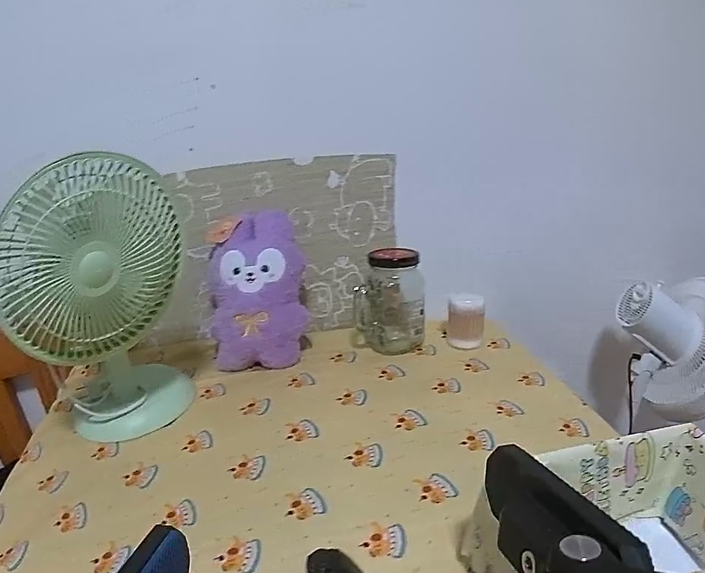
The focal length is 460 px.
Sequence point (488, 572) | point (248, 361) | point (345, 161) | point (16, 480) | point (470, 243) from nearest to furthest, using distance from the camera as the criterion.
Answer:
point (488, 572)
point (16, 480)
point (248, 361)
point (345, 161)
point (470, 243)

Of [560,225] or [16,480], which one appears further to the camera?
[560,225]

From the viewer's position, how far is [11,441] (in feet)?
2.092

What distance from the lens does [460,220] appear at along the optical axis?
2.400ft

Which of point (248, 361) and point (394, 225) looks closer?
point (248, 361)

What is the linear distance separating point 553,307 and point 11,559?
894mm

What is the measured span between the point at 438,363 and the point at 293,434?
0.780 feet

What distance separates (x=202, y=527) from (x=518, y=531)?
0.342m

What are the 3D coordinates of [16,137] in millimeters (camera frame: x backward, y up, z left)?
(-551, 269, 511)

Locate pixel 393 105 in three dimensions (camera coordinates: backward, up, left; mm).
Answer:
(-663, 279, -57)

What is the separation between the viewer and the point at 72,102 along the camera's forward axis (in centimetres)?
56.2

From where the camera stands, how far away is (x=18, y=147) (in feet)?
1.822

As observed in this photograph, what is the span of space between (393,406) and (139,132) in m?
0.524

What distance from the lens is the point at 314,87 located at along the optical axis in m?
0.636

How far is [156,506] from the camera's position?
358 millimetres

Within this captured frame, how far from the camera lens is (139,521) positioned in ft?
1.110

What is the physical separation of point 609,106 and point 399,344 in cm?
59.8

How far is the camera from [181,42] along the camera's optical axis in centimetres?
57.6

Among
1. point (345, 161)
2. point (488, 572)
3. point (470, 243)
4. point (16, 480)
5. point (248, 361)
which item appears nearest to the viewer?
point (488, 572)

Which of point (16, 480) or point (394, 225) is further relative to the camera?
point (394, 225)

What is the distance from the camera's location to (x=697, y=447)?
0.263m

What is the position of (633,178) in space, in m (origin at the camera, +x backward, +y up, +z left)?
(-0.765, 0.242, -0.532)

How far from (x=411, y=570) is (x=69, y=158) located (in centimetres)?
45.4
